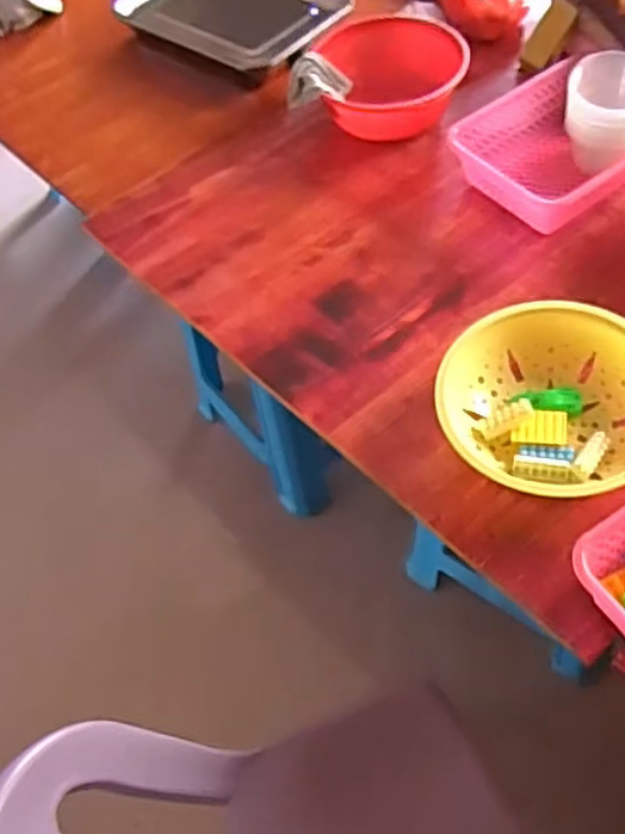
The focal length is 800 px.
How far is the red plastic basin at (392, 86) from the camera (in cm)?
120.5
